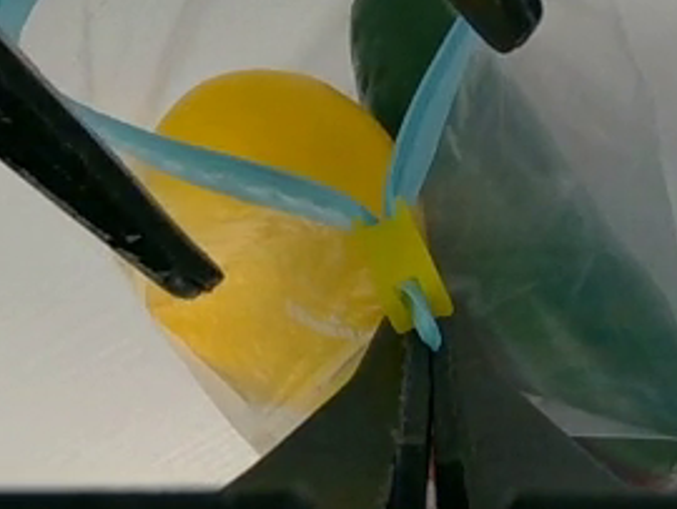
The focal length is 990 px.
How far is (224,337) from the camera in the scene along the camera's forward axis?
7.16 inches

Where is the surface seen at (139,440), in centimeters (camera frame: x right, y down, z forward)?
(-6.7, 6.2, 34.6)

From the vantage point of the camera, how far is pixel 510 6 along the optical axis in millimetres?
120

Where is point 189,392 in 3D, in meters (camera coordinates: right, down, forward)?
(-0.050, 0.047, 0.348)

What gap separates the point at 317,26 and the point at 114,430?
166 mm

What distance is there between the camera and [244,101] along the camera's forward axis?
21.2cm

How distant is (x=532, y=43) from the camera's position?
343mm

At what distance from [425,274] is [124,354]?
0.824 ft

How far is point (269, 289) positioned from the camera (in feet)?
0.543

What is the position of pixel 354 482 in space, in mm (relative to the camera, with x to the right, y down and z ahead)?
(2, 19, 83)

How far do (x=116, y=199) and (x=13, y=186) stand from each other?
0.310 metres

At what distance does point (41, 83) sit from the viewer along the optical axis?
0.102 meters

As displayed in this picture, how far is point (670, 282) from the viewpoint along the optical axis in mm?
309

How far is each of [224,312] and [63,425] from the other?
0.200 m

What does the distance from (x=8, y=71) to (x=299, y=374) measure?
0.091 metres

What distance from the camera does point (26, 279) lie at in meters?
0.383

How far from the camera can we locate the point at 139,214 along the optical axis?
0.366 ft
